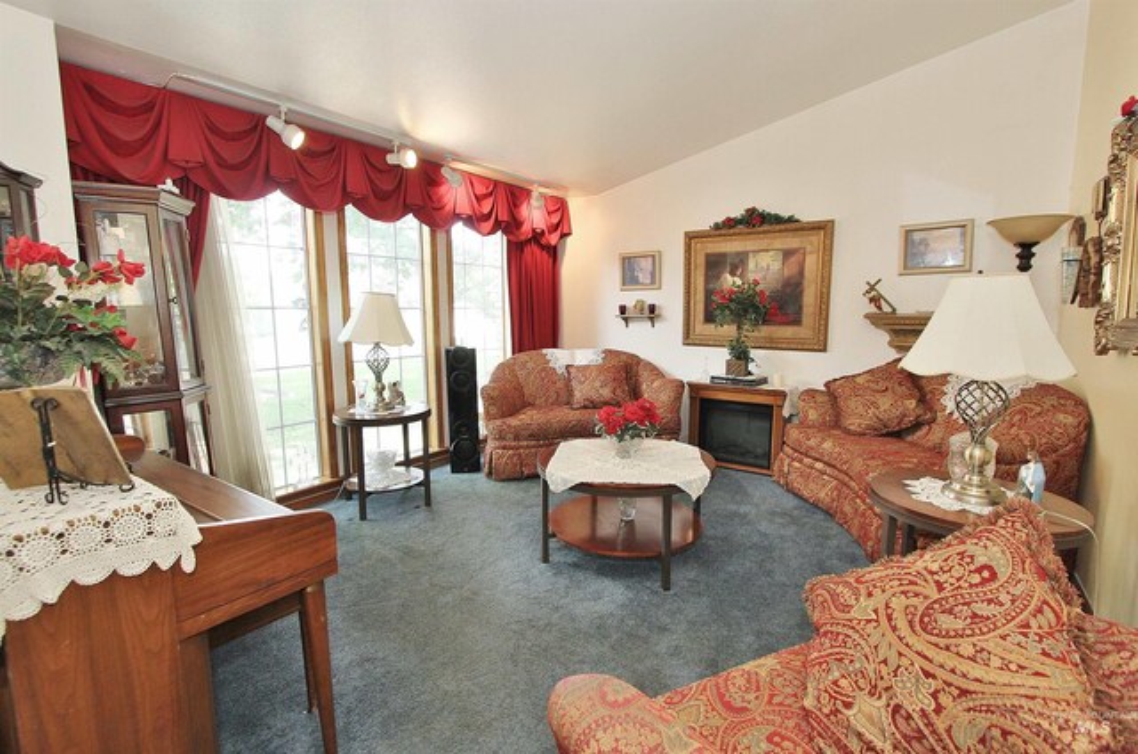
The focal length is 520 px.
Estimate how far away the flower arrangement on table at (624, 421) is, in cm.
279.5
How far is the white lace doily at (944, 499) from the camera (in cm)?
195.1
